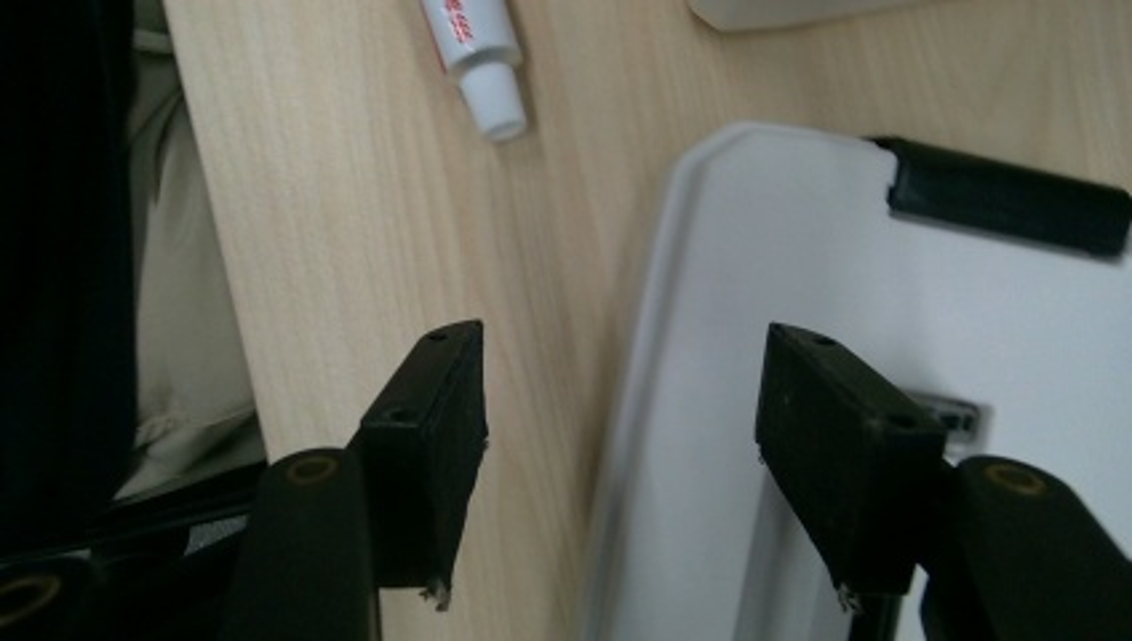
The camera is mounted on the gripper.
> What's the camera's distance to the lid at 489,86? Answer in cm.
It's about 15 centimetres away.
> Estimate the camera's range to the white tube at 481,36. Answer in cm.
Around 15 centimetres.
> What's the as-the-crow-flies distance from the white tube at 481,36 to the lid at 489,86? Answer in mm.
Looks like 12 millimetres.
